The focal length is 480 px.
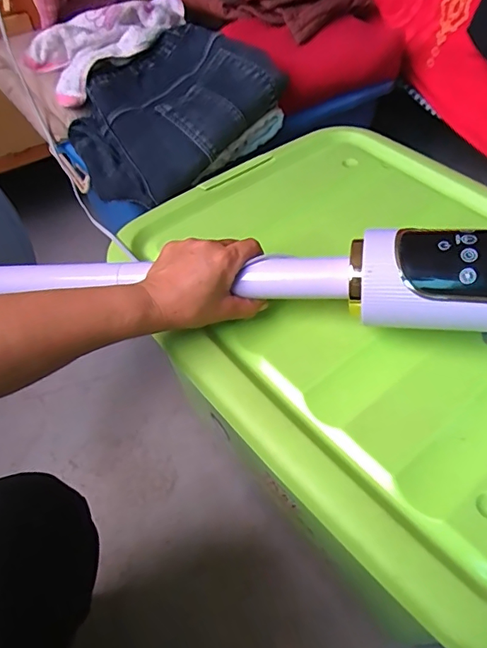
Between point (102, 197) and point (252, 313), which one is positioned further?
point (102, 197)

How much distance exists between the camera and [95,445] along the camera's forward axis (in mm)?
837

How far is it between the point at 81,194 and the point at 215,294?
49.2cm

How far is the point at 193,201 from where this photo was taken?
63.7 centimetres

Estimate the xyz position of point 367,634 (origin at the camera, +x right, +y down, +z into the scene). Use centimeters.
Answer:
(16.6, 41.3, 63.1)

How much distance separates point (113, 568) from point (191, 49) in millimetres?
787

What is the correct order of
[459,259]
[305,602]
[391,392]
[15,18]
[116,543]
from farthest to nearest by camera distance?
[15,18] > [116,543] > [305,602] > [391,392] > [459,259]

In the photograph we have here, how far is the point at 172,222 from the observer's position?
1.998ft

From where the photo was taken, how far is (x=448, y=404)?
0.426m

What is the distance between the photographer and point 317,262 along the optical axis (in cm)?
44.9

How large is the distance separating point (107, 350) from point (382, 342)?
61.0 cm

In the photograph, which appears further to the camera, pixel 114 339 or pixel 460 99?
pixel 460 99

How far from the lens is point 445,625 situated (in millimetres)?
326

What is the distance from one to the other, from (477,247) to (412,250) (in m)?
0.050

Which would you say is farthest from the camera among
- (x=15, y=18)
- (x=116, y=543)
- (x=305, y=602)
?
(x=15, y=18)

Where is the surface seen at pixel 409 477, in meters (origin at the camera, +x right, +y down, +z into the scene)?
(0.137, 0.127, 0.389)

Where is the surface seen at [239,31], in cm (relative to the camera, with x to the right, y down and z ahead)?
(-0.6, -48.3, 79.0)

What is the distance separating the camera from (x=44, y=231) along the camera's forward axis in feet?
3.383

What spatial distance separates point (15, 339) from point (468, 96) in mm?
878

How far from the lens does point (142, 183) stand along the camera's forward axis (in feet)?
2.150

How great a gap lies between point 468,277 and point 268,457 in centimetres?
22.3

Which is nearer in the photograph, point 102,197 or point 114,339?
point 114,339

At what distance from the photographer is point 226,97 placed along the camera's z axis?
2.177 ft
